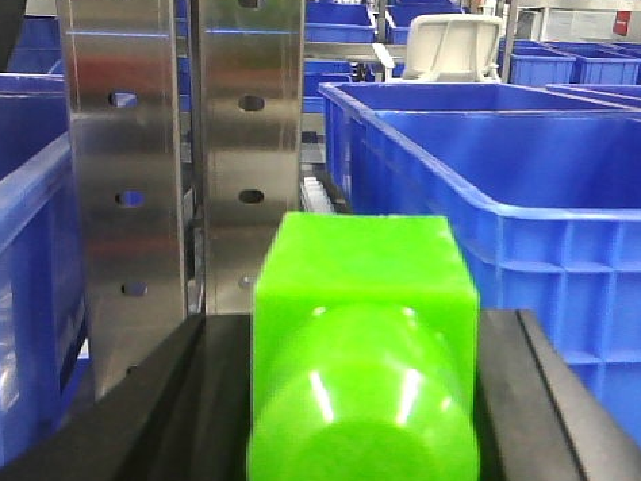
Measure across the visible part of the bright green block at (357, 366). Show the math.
Real size ≈ 3.0 cm
Edges: (252, 366), (475, 366)
Size in pixels = 475 − 252 = 223 px
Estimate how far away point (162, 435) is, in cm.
8.4
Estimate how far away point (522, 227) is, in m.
0.333
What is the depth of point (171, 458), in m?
0.082
